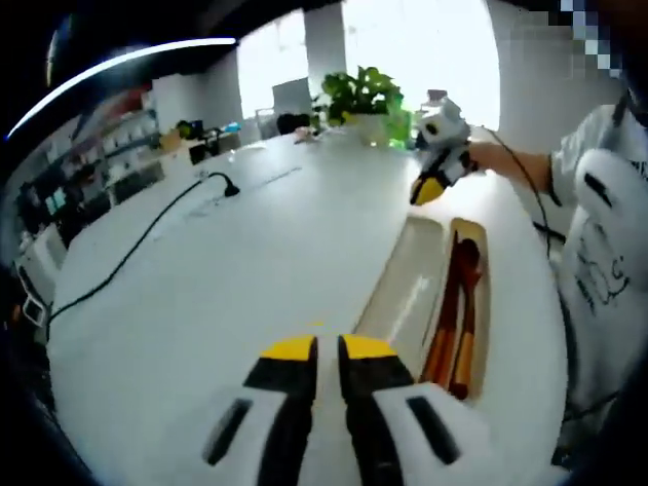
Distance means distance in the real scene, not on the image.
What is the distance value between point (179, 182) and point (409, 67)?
250.1cm

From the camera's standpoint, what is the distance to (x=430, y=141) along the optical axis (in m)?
0.305

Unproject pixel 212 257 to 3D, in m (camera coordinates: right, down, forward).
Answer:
(-0.146, 0.019, 0.253)

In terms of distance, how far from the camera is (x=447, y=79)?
1499mm

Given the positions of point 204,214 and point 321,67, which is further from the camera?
point 321,67

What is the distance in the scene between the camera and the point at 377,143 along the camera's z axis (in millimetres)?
784

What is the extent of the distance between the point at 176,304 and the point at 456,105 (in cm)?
46.9

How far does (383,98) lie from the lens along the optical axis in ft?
2.464

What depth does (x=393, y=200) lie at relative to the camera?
0.355 m

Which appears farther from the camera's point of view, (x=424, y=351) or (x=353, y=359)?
(x=424, y=351)

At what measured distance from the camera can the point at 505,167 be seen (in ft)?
0.830

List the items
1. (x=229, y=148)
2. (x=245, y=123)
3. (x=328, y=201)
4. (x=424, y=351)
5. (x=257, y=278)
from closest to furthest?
1. (x=424, y=351)
2. (x=257, y=278)
3. (x=328, y=201)
4. (x=229, y=148)
5. (x=245, y=123)

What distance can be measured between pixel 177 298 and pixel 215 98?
205.13 inches

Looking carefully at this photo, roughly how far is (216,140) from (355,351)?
129.96 inches

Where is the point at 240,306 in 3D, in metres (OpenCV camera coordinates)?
(-0.079, 0.060, 0.188)

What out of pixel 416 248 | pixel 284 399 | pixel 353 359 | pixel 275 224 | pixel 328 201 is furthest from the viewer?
pixel 328 201

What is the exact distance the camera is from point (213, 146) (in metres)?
2.580

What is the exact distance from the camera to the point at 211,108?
12.316 feet

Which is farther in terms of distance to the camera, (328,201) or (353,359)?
(328,201)

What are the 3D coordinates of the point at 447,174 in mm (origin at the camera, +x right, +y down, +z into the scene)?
(181, -101, 267)

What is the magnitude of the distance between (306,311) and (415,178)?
411mm

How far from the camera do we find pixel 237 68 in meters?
2.888

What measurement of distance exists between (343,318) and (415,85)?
2.606 metres
